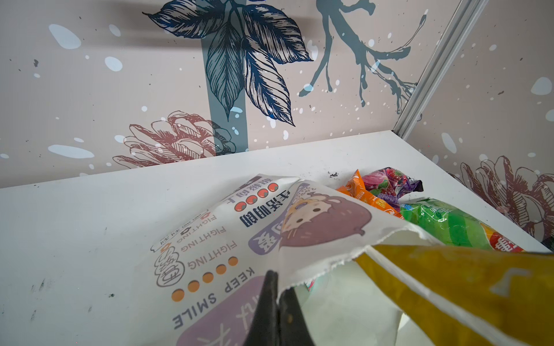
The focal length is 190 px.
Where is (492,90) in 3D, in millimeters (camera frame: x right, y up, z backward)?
(540, 184, -481)

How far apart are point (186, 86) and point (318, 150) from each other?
0.365m

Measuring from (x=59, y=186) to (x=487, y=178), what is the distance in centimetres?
101.1

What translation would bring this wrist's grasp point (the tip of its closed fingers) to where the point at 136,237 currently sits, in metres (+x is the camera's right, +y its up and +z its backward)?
(-0.237, -0.059, -0.236)

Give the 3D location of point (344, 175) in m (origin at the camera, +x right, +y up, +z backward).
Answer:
(0.175, -0.014, -0.499)

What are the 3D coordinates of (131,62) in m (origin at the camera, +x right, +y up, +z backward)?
(-0.259, 0.180, -0.347)

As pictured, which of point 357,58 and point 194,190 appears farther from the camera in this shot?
point 357,58

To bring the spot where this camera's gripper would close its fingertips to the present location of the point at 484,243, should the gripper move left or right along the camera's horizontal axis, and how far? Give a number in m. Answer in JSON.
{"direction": "right", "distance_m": 0.328}

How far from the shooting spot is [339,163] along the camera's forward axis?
528 mm

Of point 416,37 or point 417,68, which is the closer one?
point 416,37

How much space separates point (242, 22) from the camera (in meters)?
0.372

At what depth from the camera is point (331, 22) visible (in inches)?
16.86

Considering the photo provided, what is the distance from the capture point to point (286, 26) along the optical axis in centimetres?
40.4

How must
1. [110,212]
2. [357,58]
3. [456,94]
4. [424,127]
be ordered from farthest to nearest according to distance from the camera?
1. [424,127]
2. [456,94]
3. [357,58]
4. [110,212]

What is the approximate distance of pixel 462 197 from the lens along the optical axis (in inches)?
19.11

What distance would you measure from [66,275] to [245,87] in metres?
0.432

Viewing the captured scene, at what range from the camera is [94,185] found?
399 millimetres

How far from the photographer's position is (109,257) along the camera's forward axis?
30.4 cm

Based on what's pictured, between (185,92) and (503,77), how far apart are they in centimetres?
73.6

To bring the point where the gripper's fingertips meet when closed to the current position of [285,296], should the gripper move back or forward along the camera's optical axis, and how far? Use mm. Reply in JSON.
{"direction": "back", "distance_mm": 19}

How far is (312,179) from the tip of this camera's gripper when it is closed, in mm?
392

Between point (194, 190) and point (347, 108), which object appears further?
point (347, 108)

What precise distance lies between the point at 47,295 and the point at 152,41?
1.281 ft

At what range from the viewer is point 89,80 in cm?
34.1

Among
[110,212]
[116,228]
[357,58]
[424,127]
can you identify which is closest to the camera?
[116,228]

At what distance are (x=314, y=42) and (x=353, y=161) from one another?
0.976ft

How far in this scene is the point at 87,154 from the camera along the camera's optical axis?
407 millimetres
